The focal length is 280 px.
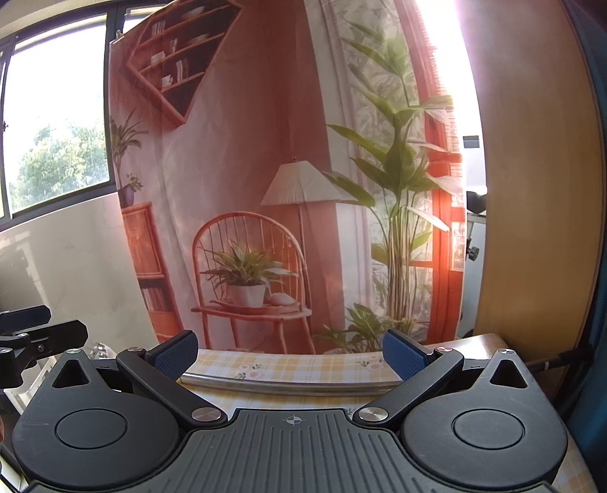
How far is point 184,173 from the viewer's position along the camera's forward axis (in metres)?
0.875

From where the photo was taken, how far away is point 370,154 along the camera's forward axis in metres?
0.717

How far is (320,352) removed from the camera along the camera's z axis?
3.192 feet

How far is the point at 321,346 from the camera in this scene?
964 mm

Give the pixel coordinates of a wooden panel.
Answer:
[531, 189]

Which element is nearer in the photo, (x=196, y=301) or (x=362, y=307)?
(x=362, y=307)

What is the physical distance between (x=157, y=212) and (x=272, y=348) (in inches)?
25.80

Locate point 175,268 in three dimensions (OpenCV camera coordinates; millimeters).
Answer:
(-431, 13, 1011)

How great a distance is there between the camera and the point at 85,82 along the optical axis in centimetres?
106.0

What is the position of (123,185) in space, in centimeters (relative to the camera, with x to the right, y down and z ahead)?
(-65.7, -31.5, 95.6)

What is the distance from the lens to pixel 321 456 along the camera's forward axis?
0.141ft

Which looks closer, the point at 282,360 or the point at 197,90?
the point at 282,360

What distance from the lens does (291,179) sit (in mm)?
797

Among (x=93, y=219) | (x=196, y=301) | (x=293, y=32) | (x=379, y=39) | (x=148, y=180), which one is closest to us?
(x=379, y=39)

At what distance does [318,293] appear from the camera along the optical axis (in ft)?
2.976

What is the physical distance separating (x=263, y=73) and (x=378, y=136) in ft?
1.273

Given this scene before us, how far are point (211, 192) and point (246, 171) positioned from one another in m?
0.139

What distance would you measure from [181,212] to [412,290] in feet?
2.619
